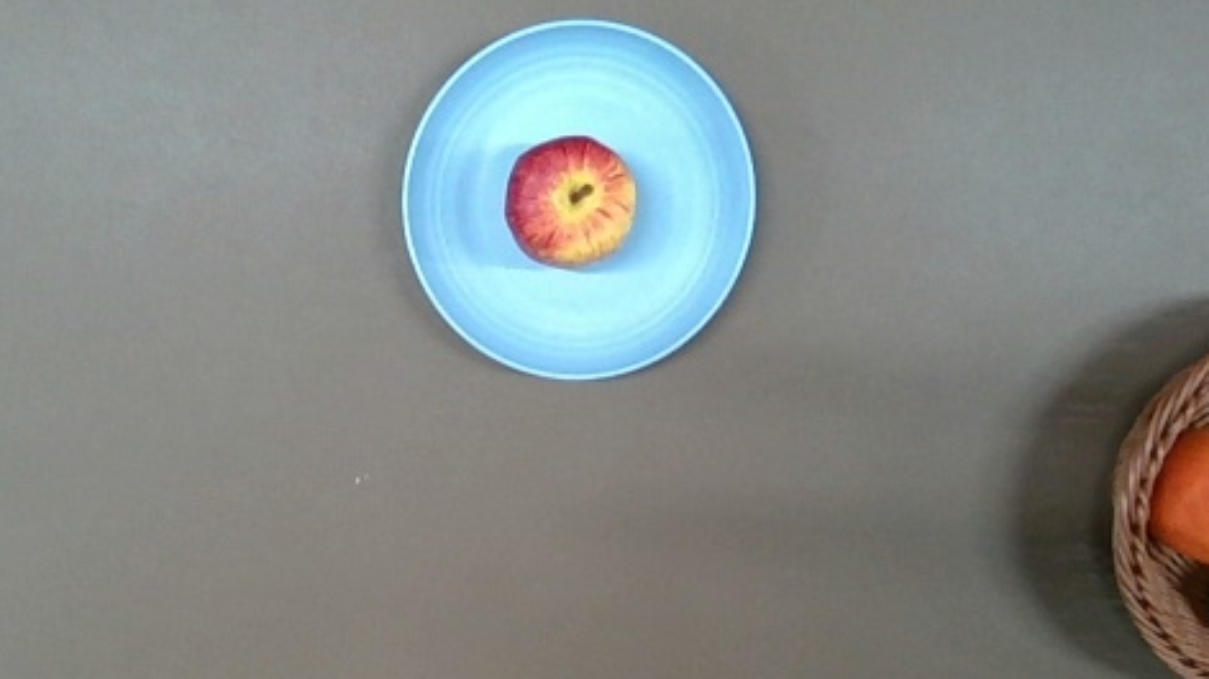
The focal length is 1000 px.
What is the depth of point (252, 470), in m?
0.621
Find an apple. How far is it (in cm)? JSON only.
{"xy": [572, 190], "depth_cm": 51.9}
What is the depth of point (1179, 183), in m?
0.576
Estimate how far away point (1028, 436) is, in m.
0.609
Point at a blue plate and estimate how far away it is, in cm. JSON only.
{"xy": [610, 83], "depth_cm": 56.2}
